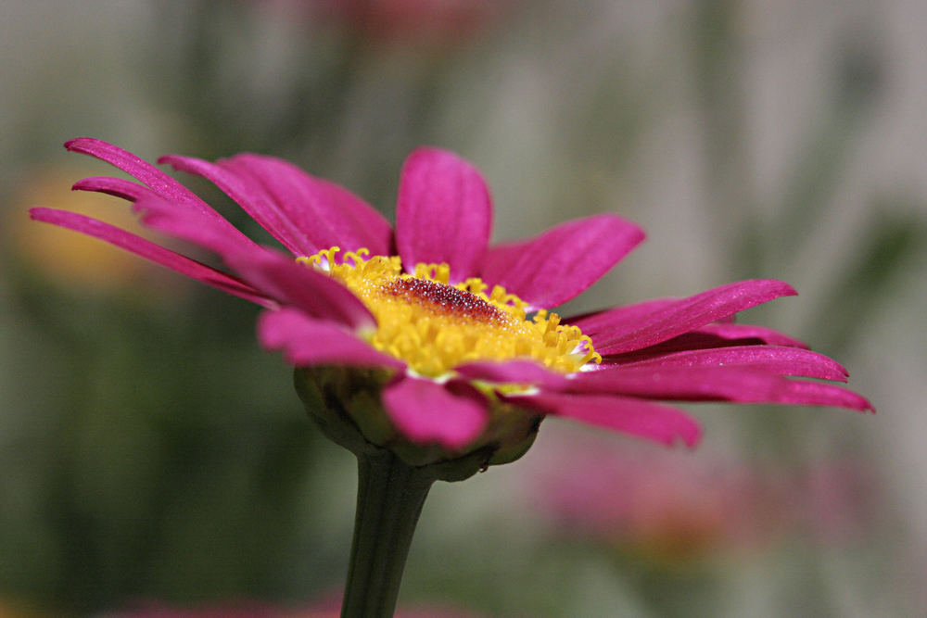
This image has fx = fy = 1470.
Depth of the yellow disc floret at (450, 316) from the viewer? In cm, please. Spell it out.
eight centimetres
Depth to the pink flower at (459, 300), please. In cm, please. Spell it out.
eight centimetres
Work out which of the spot at (334, 214) and the pink petal at (715, 386) is closer to the camera.
the pink petal at (715, 386)
What is the distance between the camera and the spot at (277, 190)? In cm, please. Spell it out.
nine centimetres
Range to the spot at (382, 499)? In cm, please. Spell it out.
seven centimetres
